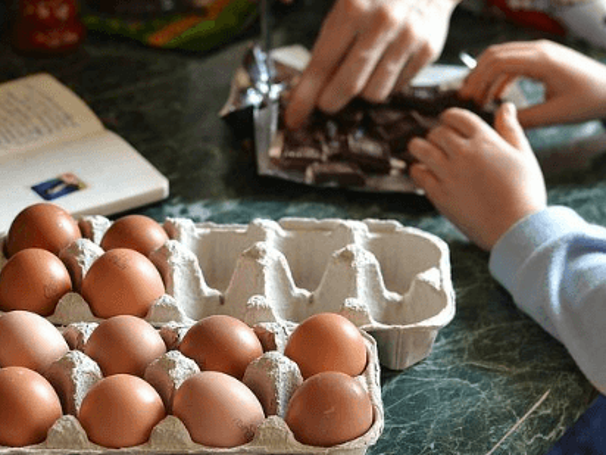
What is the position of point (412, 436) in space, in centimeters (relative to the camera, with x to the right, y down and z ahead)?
(9, 17, 107)

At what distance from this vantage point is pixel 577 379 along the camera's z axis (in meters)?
1.15

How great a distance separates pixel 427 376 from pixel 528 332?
13 centimetres

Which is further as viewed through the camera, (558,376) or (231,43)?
(231,43)

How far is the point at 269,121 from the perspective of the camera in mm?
1475

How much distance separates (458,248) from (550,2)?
55 centimetres

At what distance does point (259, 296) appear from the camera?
1.12 m

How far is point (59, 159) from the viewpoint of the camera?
145 centimetres

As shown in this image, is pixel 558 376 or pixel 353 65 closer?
pixel 558 376

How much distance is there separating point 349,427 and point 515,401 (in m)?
0.22

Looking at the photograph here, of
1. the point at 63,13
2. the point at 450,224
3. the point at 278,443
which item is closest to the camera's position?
the point at 278,443

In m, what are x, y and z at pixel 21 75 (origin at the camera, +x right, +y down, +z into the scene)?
(-0.37, -0.20, 1.67)

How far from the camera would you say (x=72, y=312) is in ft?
3.61

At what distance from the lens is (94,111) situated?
1.59 meters

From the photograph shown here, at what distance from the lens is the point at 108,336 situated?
102 cm

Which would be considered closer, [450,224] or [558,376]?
[558,376]

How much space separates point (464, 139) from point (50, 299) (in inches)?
19.6

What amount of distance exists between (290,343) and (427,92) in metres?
0.56

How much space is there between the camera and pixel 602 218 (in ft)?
4.58

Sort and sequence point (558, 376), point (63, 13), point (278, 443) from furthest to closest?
point (63, 13), point (558, 376), point (278, 443)

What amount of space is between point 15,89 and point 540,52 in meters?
0.64

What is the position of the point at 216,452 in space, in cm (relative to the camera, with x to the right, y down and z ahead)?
(-6, 17, 95)

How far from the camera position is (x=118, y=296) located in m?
1.10
